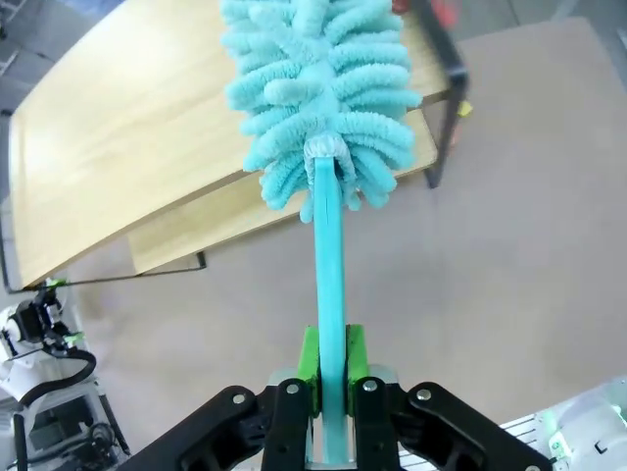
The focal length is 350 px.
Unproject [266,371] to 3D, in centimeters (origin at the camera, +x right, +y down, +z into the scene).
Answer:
(-7.7, 21.3, 56.5)

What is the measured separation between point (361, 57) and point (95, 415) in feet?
7.846

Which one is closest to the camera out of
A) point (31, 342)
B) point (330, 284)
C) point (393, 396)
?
point (393, 396)

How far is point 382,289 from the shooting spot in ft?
1.668

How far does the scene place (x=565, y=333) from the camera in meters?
0.427

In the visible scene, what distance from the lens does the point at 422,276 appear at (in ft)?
1.612

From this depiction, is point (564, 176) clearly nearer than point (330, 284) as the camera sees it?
No

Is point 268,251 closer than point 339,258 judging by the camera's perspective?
No

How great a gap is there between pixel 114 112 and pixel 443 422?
269 millimetres

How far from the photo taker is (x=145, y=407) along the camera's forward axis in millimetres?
653

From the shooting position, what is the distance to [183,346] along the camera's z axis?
613 mm

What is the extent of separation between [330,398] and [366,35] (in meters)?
0.135

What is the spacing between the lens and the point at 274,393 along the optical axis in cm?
10.4

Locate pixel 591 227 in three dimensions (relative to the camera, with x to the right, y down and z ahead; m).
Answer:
(0.416, -0.025, 0.412)

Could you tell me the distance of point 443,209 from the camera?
1.575ft

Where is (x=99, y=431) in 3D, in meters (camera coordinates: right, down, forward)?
(-1.296, 1.136, 1.661)

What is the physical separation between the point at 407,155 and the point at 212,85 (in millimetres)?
132

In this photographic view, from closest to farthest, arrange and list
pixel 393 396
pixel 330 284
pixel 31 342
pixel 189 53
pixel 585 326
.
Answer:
pixel 393 396, pixel 330 284, pixel 189 53, pixel 585 326, pixel 31 342

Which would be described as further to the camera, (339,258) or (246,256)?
(246,256)

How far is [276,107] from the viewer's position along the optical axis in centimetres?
12.4

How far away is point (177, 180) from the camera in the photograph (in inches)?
7.89

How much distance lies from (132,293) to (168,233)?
0.309 meters

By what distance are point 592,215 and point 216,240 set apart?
0.532 meters
